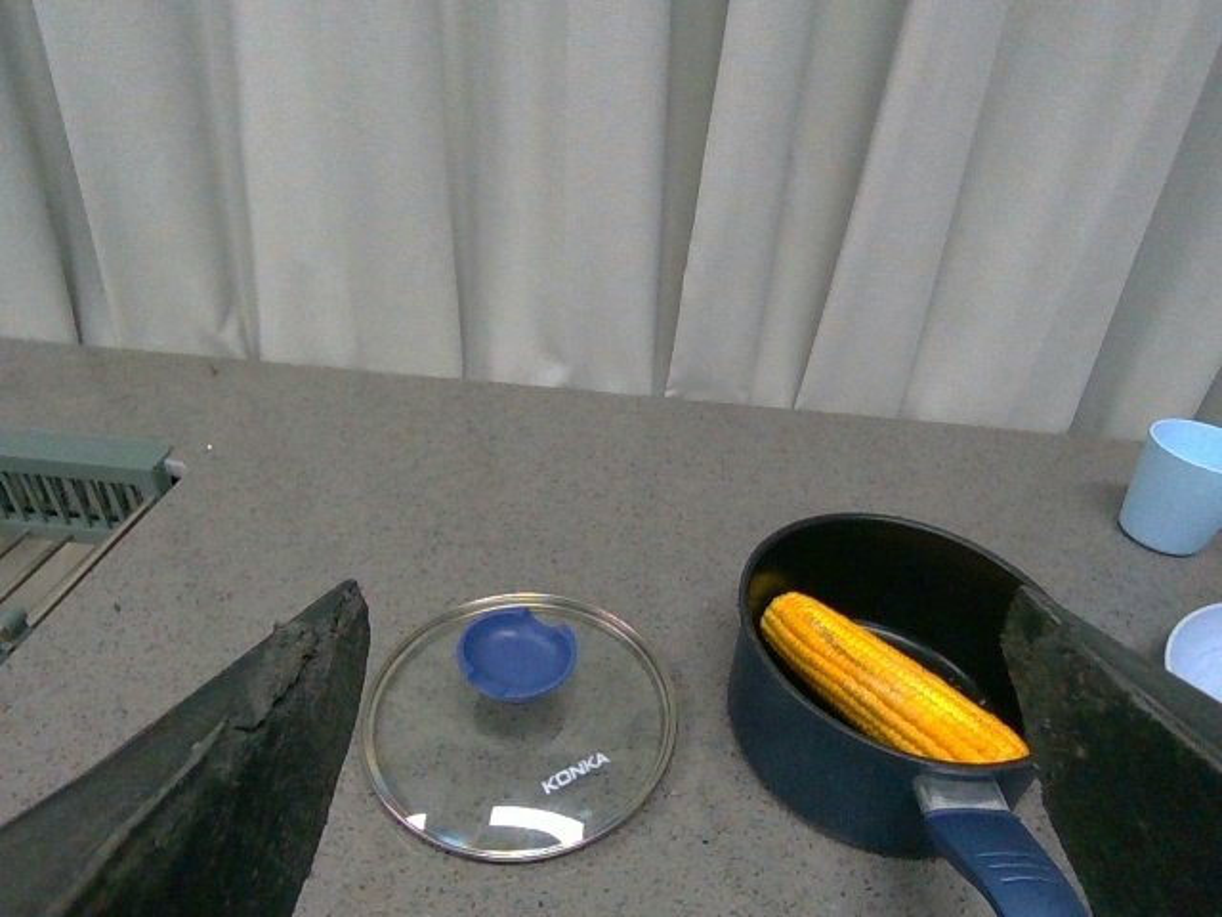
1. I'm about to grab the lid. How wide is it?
17.0 centimetres.
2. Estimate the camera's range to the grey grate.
61.3 centimetres.
